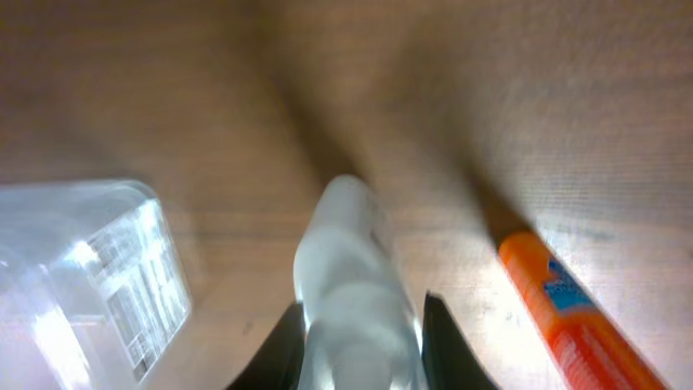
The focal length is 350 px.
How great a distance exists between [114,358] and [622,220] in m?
0.284

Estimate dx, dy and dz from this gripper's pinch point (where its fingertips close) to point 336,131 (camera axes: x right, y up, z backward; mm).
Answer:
(-4, 70, -107)

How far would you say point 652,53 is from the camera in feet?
0.558

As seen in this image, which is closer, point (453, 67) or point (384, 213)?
point (453, 67)

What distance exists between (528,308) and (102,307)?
0.208 m

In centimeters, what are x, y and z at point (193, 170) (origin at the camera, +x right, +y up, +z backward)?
(-9.4, 1.5, -22.0)

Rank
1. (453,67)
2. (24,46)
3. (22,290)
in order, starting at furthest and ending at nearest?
(24,46)
(453,67)
(22,290)

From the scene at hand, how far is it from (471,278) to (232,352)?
0.189 m

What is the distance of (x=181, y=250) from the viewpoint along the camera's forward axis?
0.244 meters

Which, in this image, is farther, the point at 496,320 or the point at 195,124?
the point at 496,320

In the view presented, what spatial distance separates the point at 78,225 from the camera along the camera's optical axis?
0.564 feet

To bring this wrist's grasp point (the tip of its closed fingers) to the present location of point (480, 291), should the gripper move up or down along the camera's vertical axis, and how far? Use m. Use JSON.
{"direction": "down", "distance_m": 0.029}

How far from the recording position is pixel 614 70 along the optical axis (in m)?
0.175

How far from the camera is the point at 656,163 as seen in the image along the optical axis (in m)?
0.188

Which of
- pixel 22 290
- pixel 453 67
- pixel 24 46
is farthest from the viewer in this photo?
pixel 24 46

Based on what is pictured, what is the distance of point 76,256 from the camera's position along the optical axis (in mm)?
157

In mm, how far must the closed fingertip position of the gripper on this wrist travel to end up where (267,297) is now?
168

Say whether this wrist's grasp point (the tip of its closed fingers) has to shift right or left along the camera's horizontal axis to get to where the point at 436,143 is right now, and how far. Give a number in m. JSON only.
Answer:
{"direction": "right", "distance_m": 0.053}

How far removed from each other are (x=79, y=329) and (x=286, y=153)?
13.0 centimetres

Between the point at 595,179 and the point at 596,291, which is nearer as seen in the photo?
the point at 595,179

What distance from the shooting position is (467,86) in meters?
0.185

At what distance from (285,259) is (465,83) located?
154 millimetres

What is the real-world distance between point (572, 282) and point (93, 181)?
0.944 ft

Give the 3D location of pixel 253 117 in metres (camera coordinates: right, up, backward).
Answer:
(-0.052, 0.044, -0.204)

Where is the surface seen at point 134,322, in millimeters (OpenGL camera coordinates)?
(-115, -71, -192)

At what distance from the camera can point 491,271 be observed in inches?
8.74

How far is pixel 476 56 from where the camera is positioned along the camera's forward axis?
17.9 cm
